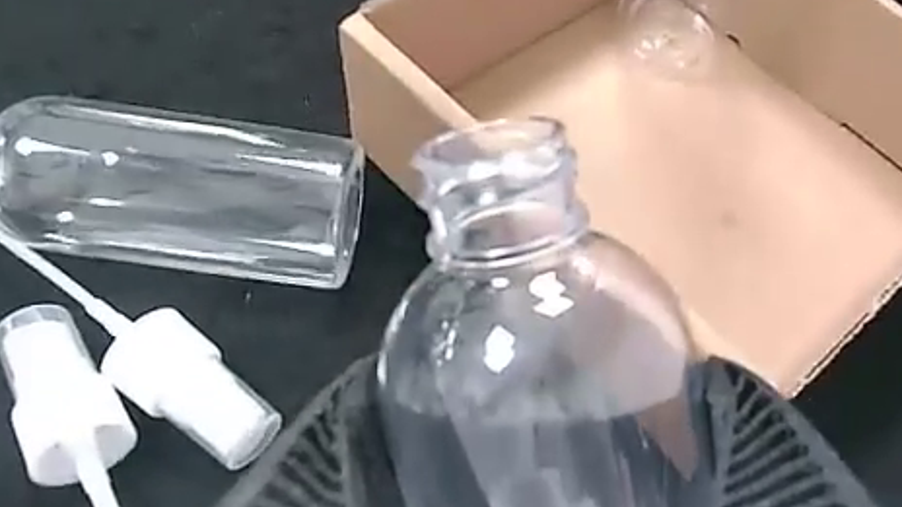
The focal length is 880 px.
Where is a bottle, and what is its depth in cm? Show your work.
Location: (96, 179)
Edge pixels: (152, 265), (173, 113)
Span in the image = √((173 − 152)² + (265 − 113)²) = 153 px
Physical span ≈ 4.2 cm
Depth = focal length × physical span / span in the image = 880 × 4.2 / 153 = 24.2 cm
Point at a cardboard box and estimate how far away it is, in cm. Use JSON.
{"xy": [788, 183], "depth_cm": 30.9}
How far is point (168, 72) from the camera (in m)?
0.30
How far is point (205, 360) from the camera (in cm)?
21.8
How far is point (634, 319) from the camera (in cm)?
12.8
